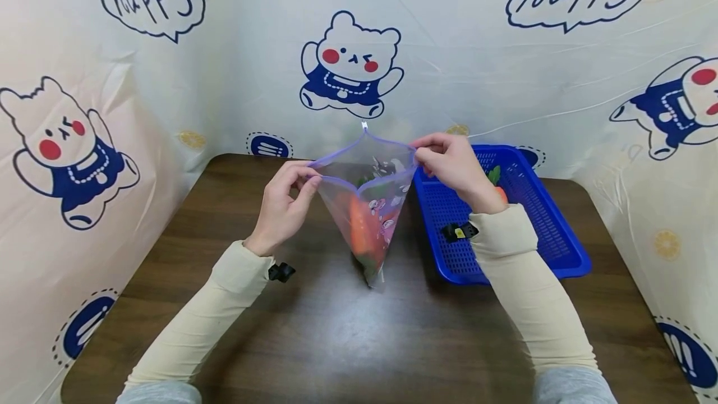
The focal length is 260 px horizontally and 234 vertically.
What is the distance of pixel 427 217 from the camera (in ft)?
1.620

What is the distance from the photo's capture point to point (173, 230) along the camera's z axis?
57.9cm

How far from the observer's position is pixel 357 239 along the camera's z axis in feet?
1.562

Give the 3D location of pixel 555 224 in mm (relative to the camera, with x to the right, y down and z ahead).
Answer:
(359, 49, 507)

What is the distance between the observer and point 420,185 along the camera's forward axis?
528mm

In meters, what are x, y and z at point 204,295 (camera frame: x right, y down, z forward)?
(-0.201, 0.127, 0.322)

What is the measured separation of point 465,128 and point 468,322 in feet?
1.444

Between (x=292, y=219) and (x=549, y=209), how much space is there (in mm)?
493

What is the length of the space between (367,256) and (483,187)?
25.3 cm

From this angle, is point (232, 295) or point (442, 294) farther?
point (442, 294)

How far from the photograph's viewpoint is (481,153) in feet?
2.124

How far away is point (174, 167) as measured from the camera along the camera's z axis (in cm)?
63.9

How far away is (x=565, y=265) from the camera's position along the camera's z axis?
0.476 metres

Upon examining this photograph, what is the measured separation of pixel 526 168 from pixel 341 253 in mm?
459

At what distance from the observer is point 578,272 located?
0.437 meters

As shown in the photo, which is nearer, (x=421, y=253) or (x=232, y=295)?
(x=232, y=295)

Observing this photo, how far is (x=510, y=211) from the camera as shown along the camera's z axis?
0.306 meters

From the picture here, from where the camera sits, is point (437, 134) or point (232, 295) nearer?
point (232, 295)

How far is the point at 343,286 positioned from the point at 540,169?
1.980 ft

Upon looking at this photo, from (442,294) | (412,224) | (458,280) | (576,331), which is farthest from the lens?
(412,224)

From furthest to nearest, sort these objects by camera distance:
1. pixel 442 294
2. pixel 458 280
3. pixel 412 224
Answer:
1. pixel 412 224
2. pixel 442 294
3. pixel 458 280

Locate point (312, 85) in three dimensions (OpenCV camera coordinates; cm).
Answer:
(-11.0, -25.2, 51.8)

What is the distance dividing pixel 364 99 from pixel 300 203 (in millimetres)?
311
